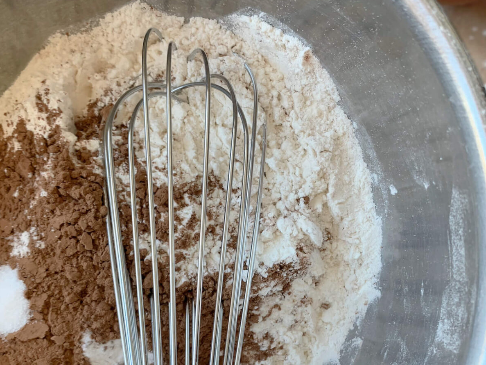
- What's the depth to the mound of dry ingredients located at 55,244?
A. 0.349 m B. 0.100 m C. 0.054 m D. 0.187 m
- D.
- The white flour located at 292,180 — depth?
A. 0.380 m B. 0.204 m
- B.
